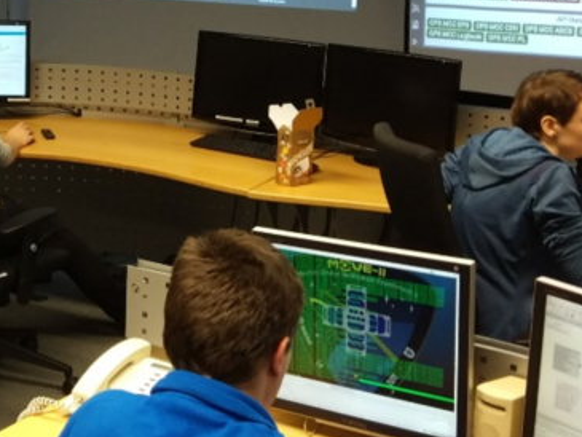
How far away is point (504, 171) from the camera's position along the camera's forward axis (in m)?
3.10

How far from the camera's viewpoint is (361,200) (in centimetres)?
399

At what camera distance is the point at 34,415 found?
2383 millimetres

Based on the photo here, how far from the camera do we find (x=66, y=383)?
4261 millimetres

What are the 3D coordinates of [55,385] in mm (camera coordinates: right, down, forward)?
(-812, 574, 4298)

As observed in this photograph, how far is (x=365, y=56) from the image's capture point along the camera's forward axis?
4.46 meters

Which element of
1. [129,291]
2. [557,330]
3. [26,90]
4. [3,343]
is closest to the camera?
[557,330]

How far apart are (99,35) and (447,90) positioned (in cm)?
178

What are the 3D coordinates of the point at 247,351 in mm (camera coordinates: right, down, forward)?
(-54, 167, 1560)

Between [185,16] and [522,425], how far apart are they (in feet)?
11.4

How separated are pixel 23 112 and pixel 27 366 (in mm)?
1193

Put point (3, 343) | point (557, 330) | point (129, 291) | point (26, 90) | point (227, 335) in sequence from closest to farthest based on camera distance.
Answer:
point (227, 335), point (557, 330), point (129, 291), point (3, 343), point (26, 90)

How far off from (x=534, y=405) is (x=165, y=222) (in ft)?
11.3

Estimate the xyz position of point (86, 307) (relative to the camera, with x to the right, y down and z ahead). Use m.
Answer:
(-0.83, 0.36, 5.04)

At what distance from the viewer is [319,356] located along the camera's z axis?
2247 mm

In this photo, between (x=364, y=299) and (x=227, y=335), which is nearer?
(x=227, y=335)

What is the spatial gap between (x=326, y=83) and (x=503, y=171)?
1569 mm

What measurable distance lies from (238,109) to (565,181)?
6.49ft

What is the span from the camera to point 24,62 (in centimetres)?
501

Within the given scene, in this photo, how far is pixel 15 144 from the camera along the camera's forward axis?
4.50 metres

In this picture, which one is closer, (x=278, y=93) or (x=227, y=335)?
(x=227, y=335)

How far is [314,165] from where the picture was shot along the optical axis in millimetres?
4347

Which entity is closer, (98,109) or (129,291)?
(129,291)
